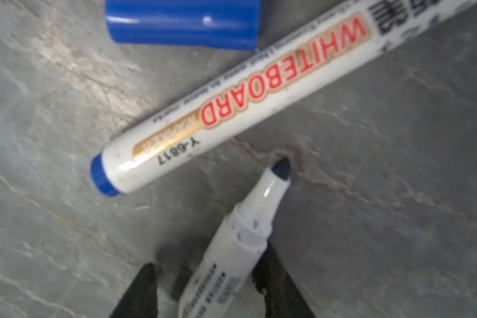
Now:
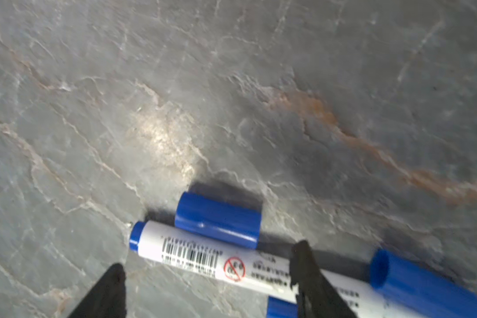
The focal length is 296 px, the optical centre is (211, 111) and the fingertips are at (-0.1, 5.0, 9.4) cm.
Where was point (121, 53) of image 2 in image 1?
out of view
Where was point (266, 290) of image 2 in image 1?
out of view
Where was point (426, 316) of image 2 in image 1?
out of view
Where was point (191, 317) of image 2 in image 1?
[12, 93]
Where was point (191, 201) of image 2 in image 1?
out of view
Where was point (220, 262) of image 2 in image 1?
out of view
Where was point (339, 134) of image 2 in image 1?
out of view
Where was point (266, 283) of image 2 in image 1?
out of view
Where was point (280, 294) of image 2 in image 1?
out of view
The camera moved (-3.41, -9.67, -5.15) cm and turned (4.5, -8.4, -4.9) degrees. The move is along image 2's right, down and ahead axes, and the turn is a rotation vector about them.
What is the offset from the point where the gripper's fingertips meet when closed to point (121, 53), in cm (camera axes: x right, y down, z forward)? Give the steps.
In image 1: out of view, so can't triangulate
Depth by eye ≈ 12.8 cm
Right of the camera ≈ -3.9 cm
Down from the camera ≈ -2.3 cm
From the fingertips = (right, down, depth) − fingertips = (-3.9, -2.3, 12.8) − (-0.1, 5.0, 9.4) = (-3.8, -7.3, 3.4) cm
Would closing now pinch that exact spot? no
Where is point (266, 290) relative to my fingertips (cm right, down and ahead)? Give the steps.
In image 1: out of view, so can't triangulate
Depth by eye ≈ 11.8 cm
Right of the camera ≈ 2.2 cm
Down from the camera ≈ 6.7 cm
From the fingertips = (right, down, depth) − fingertips = (2.2, 6.7, 11.8) − (-0.1, 5.0, 9.4) = (2.3, 1.7, 2.4) cm
Would closing now pinch that exact spot? no
